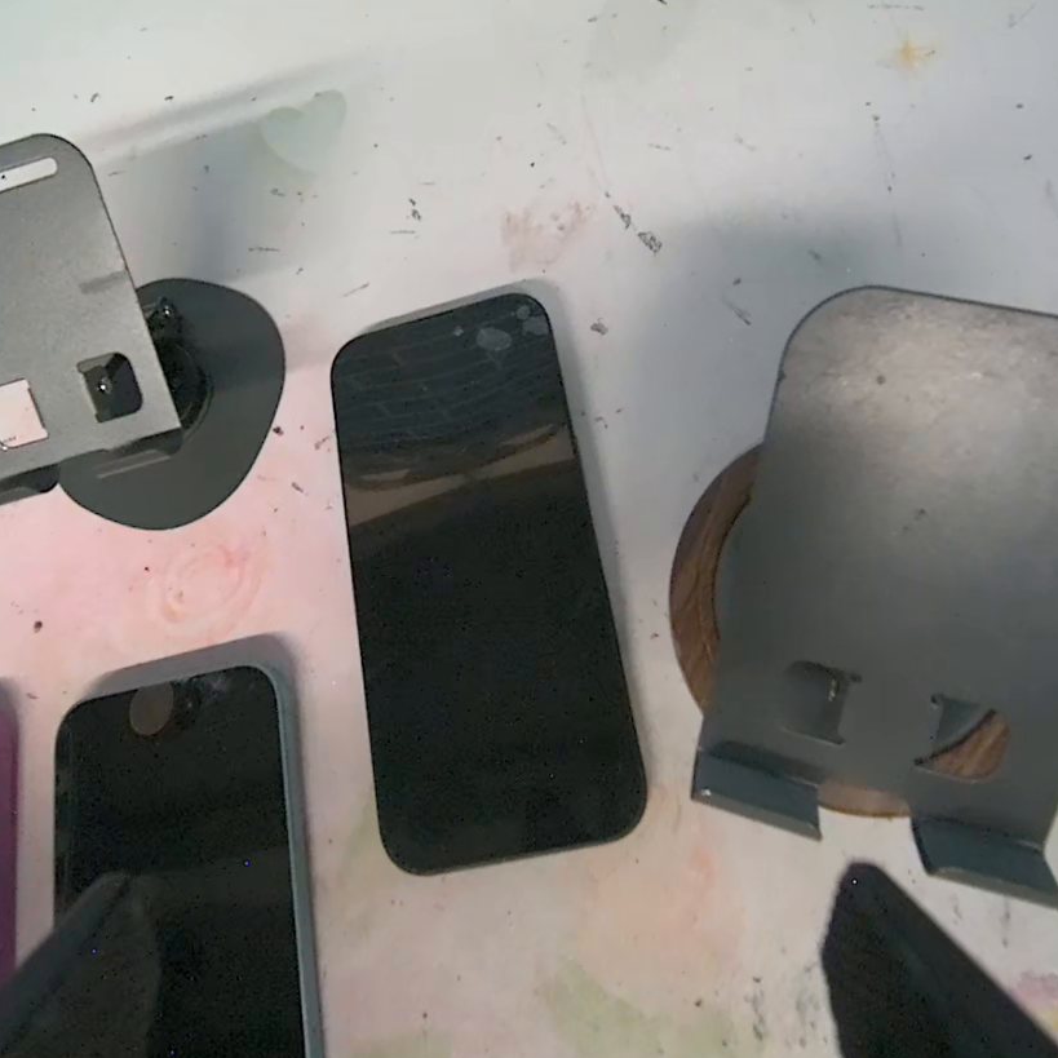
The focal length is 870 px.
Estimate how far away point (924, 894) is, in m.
0.210
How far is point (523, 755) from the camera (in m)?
0.232
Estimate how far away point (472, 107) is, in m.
0.315
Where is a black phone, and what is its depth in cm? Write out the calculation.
Pixel: (500, 712)
Edges: (355, 604), (601, 558)
Apparent size = √((601 - 355)² + (604 - 558)²) = 250 px
True size ≈ 7.2 cm
Depth = focal length × true size / apparent size = 870 × 7.2 / 250 = 25.1 cm
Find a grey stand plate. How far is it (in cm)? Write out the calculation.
Pixel: (932, 566)
Edges: (882, 790), (998, 307)
Apparent size = √((998 - 882)² + (790 - 307)²) = 497 px
True size ≈ 9.3 cm
Depth = focal length × true size / apparent size = 870 × 9.3 / 497 = 16.3 cm
